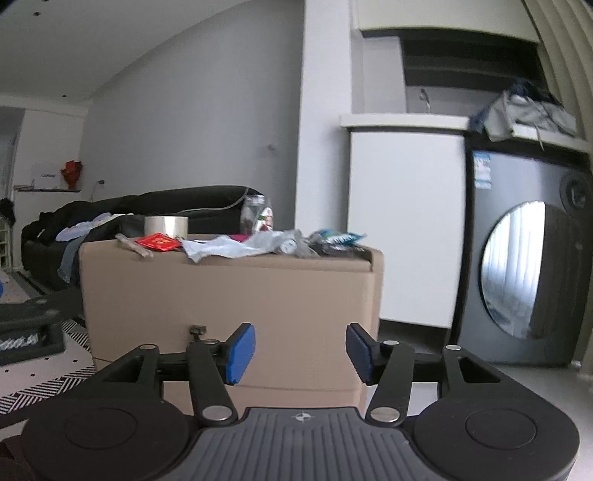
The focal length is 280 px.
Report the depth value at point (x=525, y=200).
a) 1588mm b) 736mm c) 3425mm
b) 736mm
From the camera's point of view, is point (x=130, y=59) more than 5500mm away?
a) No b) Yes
a) No
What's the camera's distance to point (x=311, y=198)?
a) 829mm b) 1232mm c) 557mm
b) 1232mm
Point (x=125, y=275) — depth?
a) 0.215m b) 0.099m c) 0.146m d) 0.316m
d) 0.316m
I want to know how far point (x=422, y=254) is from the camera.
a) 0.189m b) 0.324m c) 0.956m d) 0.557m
c) 0.956m
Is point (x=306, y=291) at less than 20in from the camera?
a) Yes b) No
a) Yes
